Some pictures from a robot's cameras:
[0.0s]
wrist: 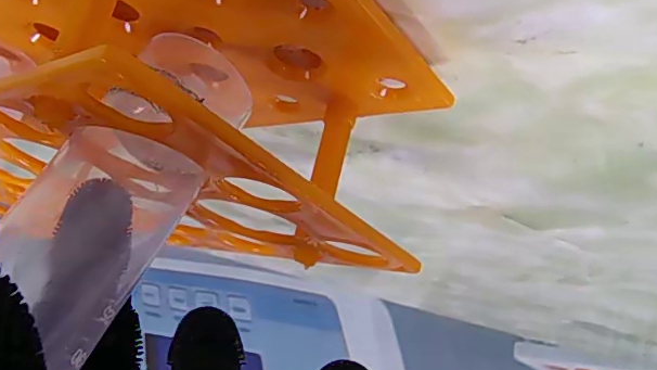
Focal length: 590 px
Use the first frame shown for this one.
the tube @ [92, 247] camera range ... 4.3 inches.
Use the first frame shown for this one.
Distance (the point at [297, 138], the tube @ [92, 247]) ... 5.0 inches.
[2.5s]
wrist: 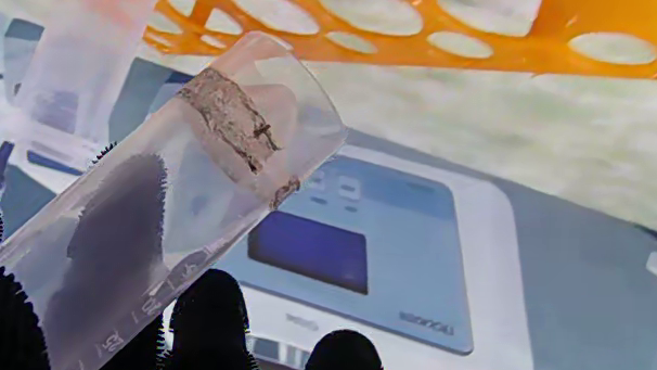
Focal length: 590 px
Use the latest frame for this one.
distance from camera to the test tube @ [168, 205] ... 4.4 inches.
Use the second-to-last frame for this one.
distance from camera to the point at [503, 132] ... 7.8 inches.
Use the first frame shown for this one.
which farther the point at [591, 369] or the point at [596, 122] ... The point at [591, 369].
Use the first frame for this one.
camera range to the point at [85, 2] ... 4.1 inches.
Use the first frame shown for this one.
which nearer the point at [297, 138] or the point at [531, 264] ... The point at [297, 138].
